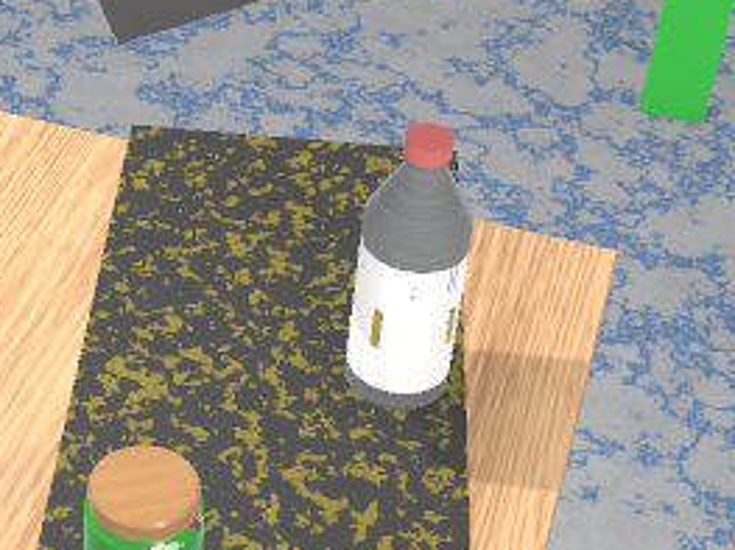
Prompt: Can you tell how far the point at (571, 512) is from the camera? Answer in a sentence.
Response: Looking through the camera, the point at (571, 512) is about 226.1 cm away.

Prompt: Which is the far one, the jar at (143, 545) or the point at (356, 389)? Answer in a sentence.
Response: Comparing the jar at (143, 545) with the point at (356, 389), the object at greater depth is the point at (356, 389).

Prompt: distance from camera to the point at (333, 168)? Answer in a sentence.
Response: The point at (333, 168) sits 138.2 cm from the camera.

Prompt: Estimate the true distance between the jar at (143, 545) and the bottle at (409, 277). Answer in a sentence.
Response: The distance of the jar at (143, 545) from the bottle at (409, 277) is about 26.2 cm.

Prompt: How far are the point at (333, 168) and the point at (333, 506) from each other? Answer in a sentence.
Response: Between the point at (333, 168) and the point at (333, 506), the distance is 35.9 cm.

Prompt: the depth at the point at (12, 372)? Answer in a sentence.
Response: In camera coordinates, the point at (12, 372) has a depth of 116.8 cm.

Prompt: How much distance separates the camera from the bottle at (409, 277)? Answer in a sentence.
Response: The scene depth at the bottle at (409, 277) is 110.7 cm.

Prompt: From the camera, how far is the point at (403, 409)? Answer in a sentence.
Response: From the look of it, the point at (403, 409) is 118.1 cm from the camera.

